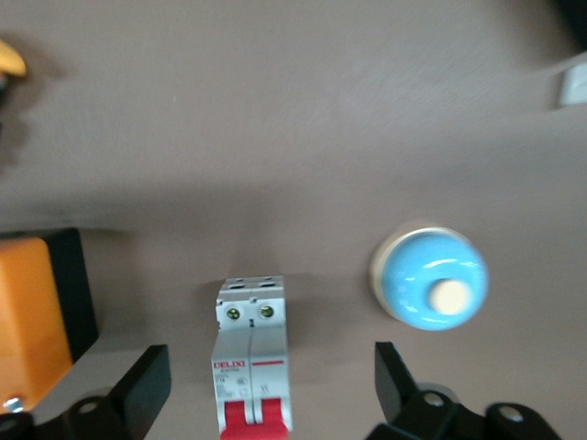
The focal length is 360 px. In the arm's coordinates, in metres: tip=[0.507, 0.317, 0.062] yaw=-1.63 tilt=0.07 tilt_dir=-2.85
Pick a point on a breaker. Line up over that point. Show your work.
Breaker: pixel (249, 355)
Where the gripper would land: (272, 343)
Gap right in the image ≈ -0.011 m
Gap up in the image ≈ -0.004 m
Image right, in the arm's axes = (cos(yaw), sin(yaw)) = (cos(-1.63), sin(-1.63)) = (-0.059, -0.998)
Image up, in the arm's axes = (-sin(yaw), cos(yaw)) = (0.998, -0.059)
Move = gap right × image right + gap up × image up = -0.011 × (-0.059, -0.998) + (-0.004) × (0.998, -0.059) = (-0.003, 0.011) m
New position = tip + move = (0.507, 0.317) + (-0.003, 0.011) = (0.504, 0.328) m
Distance to move = √((-0.003)² + 0.011²) = 0.011 m
Lined up before the move (within 0.02 m)? 0.011 < 0.02, so yes
